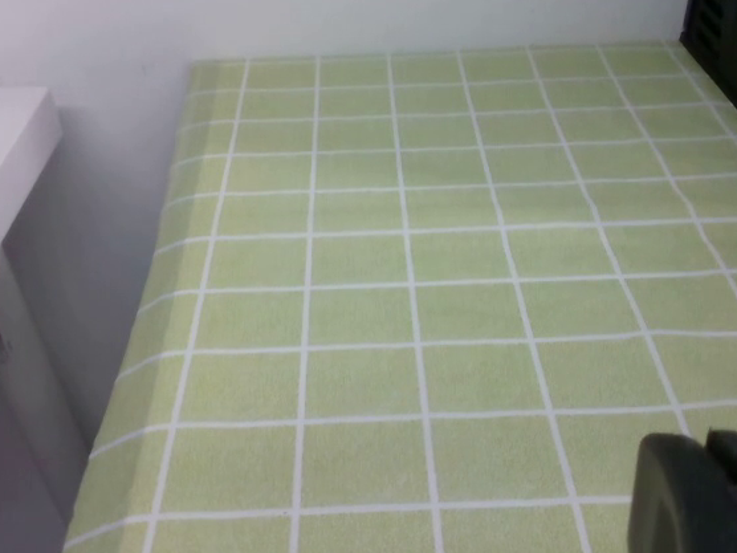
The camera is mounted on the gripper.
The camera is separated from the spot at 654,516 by 0.104 metres.
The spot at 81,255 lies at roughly 0.678 metres from the camera.
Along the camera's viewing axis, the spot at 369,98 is 0.536 metres out.
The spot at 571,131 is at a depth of 0.491 metres.
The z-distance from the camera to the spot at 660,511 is 0.101 metres.
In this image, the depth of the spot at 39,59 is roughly 0.577 metres.
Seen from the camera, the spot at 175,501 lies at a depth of 0.299 metres.
